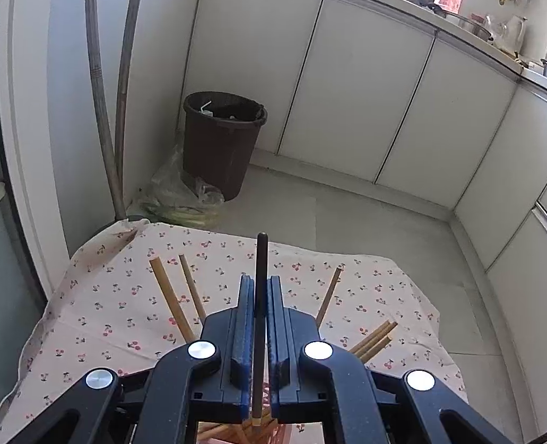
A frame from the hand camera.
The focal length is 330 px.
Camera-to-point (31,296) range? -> roughly 34.0 centimeters
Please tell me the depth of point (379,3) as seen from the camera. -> roughly 83.8 centimeters
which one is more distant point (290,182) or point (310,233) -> point (290,182)
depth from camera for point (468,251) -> roughly 114.8 centimeters
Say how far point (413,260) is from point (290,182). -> roughly 54.6 centimeters
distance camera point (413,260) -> roughly 108.4 centimeters
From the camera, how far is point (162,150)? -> roughly 106.5 centimeters
